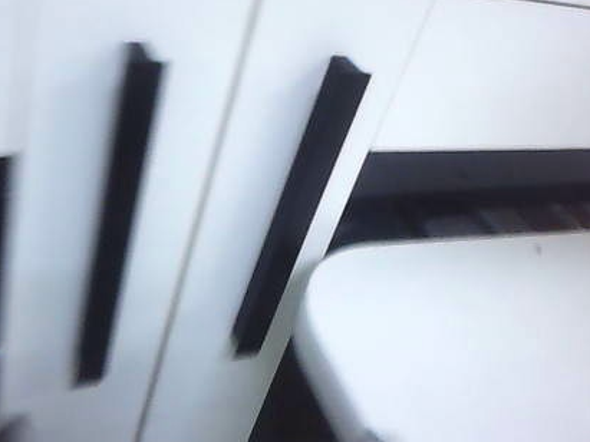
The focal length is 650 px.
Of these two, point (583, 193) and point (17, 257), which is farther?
point (583, 193)

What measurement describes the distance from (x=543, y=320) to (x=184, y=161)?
169 mm

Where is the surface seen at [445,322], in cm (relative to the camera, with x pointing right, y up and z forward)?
(6.0, -4.0, 26.9)

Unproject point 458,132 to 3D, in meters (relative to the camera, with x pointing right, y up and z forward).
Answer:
(0.071, 0.039, 0.289)

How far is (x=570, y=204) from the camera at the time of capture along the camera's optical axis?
1.219 feet

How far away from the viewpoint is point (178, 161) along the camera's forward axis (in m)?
0.231

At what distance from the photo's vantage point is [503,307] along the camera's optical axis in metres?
0.288

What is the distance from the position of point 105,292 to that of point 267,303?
0.249 feet

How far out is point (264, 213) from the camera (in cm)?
26.6

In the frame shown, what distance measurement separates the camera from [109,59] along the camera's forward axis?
193mm

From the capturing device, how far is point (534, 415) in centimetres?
24.3

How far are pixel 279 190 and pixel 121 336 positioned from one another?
0.093 meters

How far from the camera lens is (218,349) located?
1.028 feet

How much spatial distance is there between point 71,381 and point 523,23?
0.239 m

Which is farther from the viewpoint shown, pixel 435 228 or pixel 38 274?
pixel 435 228

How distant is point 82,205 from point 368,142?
117mm

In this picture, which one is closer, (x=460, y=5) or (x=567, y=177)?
(x=460, y=5)

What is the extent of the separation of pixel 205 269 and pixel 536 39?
16.6 cm

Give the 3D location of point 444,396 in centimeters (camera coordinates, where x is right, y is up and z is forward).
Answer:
(5.1, -6.1, 23.6)

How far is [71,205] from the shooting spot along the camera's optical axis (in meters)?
0.221

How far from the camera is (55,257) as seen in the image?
0.233 meters
